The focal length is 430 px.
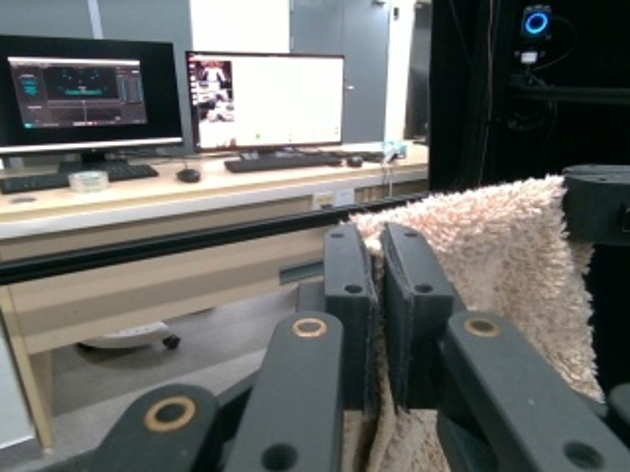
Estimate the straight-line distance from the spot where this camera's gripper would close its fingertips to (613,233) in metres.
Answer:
0.10

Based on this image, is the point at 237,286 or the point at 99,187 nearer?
the point at 99,187

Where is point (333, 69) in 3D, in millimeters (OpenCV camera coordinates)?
(76, -667, 1709)

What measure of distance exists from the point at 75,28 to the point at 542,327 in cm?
186.5

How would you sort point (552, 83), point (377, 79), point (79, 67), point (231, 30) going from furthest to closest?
point (377, 79), point (231, 30), point (79, 67), point (552, 83)

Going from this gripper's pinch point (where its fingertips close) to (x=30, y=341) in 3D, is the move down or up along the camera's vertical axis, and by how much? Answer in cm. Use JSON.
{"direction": "down", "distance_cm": 28.8}

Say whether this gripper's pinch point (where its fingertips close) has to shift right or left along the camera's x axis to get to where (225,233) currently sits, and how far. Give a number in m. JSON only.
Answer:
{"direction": "left", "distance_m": 0.222}

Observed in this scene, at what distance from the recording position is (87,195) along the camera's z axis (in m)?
1.22

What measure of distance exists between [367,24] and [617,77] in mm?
4363

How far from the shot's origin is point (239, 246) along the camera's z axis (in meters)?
1.44

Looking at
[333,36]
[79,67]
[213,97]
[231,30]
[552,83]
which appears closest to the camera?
[552,83]

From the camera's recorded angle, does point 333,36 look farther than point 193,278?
Yes

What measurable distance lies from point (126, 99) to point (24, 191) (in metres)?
0.47

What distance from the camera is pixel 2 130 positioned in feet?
4.42

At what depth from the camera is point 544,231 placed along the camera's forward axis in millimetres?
159

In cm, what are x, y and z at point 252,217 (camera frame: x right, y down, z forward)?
(-20.1, -6.1, 139.9)

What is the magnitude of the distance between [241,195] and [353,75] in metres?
4.16

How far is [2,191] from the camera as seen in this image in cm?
121.1

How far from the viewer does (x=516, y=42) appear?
1.25m

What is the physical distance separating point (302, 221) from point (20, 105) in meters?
0.98

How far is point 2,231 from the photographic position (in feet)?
3.47

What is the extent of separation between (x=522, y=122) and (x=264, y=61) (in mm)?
935

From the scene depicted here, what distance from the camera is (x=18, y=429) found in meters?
1.23

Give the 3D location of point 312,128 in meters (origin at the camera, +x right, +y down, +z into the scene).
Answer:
(-0.011, -0.444, 1.769)

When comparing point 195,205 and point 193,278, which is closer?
point 195,205

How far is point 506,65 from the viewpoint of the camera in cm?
126.4

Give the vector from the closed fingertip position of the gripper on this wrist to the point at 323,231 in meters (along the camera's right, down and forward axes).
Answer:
(0.021, -0.026, 1.473)
